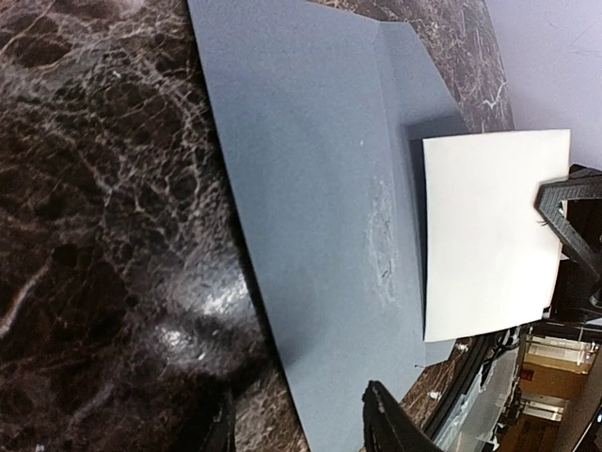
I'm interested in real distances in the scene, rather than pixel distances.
<question>I'm wondering how far the spot at <95, 109> is from the spot at <157, 239>.</question>
<answer>1.5 inches.</answer>
<question>what depth is the spot at <446, 185> at</question>
<answer>6.0 inches.</answer>
<question>What's the distance from my viewpoint to the spot at <336, 216>?</question>
<answer>4.8 inches.</answer>
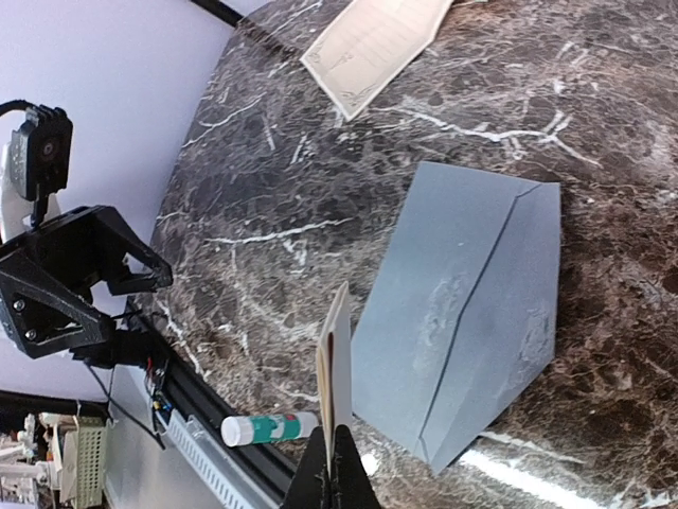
<question>I'm wondering how far the spot at <524, 129> is from the spot at <431, 107>.</question>
<answer>3.7 inches.</answer>
<question>what depth is the spot at <305, 476> at</question>
<answer>2.7 inches.</answer>
<question>What's the distance from my viewpoint to the spot at <324, 263>?</question>
<answer>13.8 inches.</answer>
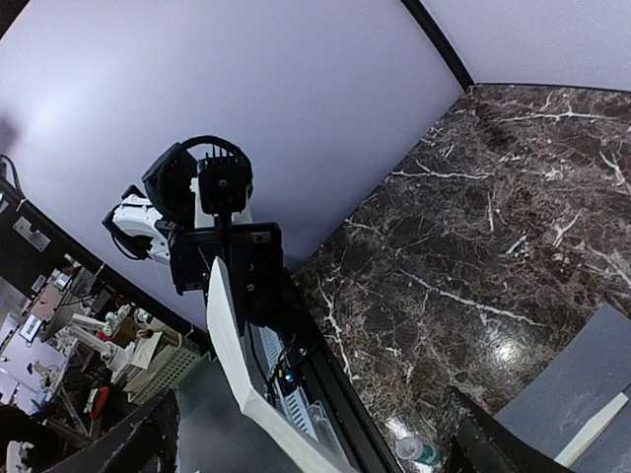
<question>I'm wondering how far the spot at <328, 254> is from the spot at <63, 19>.</question>
<answer>32.1 inches.</answer>
<question>what depth is the spot at <35, 139> at</question>
<answer>22.4 inches.</answer>
<question>What's the distance from my viewpoint to the spot at <63, 19>?</question>
<answer>19.5 inches.</answer>
